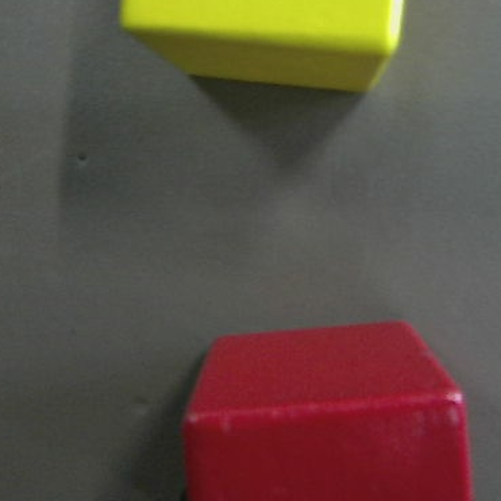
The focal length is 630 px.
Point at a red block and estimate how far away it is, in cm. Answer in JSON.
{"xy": [326, 413], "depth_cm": 11.2}
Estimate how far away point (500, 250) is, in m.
0.156
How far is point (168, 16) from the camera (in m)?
0.111
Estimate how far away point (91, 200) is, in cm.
16.3
